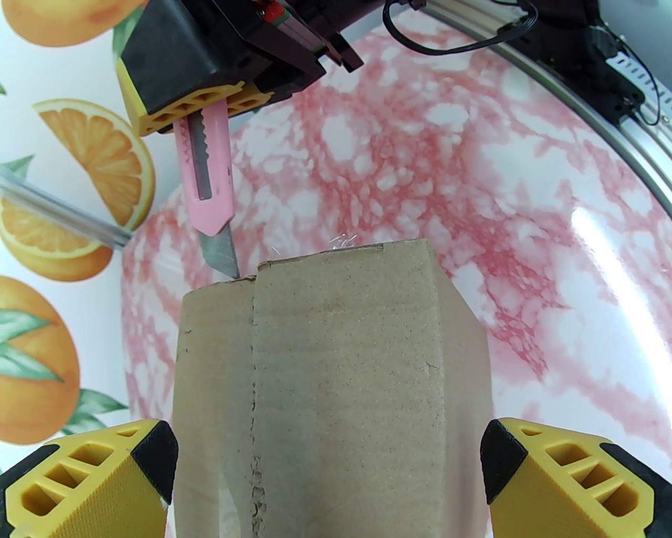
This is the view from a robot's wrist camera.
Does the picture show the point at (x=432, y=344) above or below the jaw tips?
Above
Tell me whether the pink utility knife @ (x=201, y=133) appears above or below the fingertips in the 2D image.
Above
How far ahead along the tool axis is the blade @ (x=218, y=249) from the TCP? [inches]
3.4 in
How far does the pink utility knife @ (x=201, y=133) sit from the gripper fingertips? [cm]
12.6 cm
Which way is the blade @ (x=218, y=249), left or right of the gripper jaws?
Left
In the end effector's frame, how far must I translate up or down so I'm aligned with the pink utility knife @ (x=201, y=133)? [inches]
Up: 2.8 in
